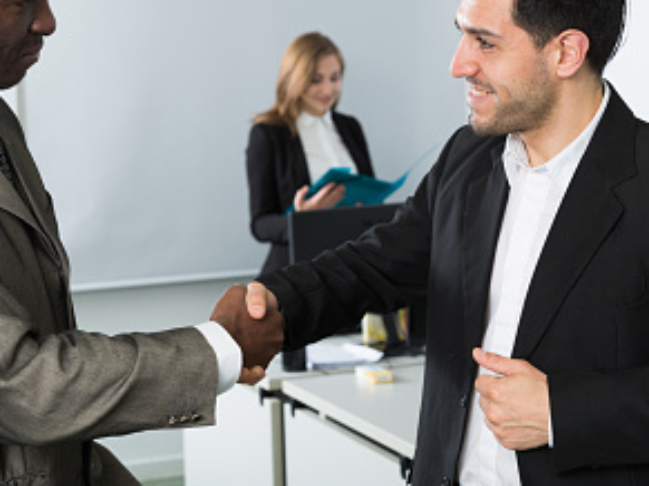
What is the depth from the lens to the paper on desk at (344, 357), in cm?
416.4
